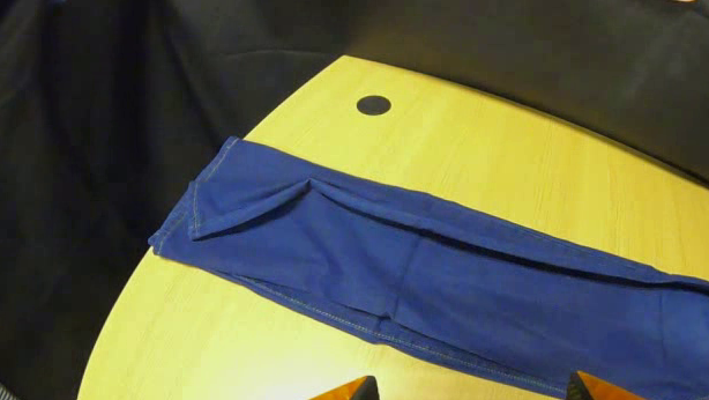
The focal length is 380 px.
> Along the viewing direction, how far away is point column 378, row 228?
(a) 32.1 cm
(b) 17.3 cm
(b)
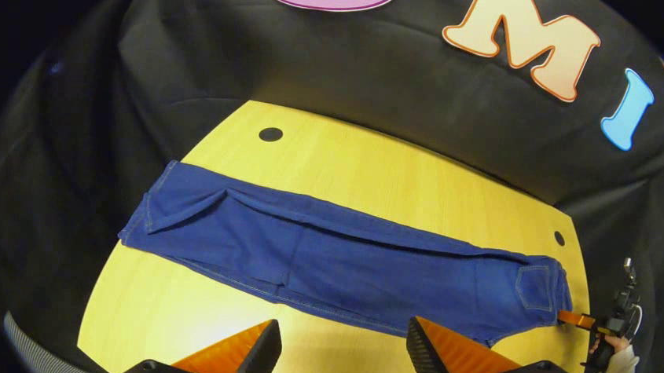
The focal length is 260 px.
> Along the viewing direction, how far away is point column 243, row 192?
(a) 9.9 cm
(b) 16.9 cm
(b)
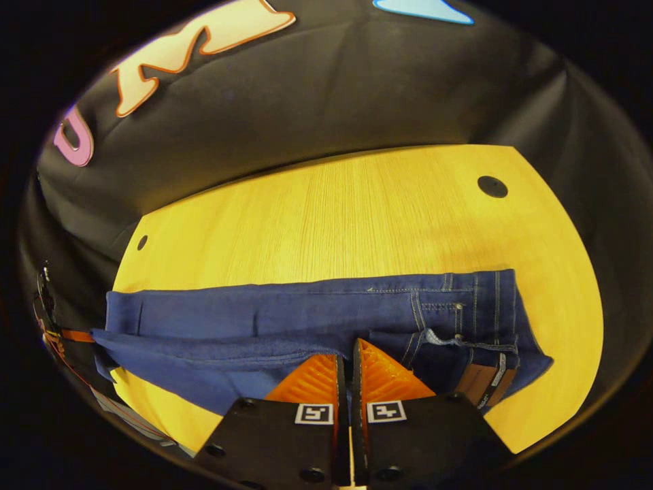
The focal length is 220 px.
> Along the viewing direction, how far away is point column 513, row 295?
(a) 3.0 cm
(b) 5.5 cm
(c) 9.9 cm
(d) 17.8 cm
(d)
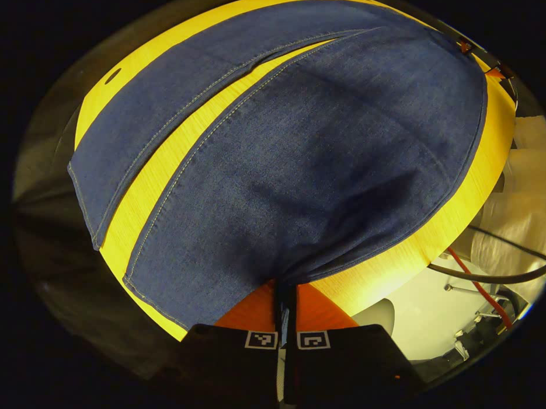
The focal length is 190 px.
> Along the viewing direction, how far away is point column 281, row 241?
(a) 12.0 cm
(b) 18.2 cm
(a)
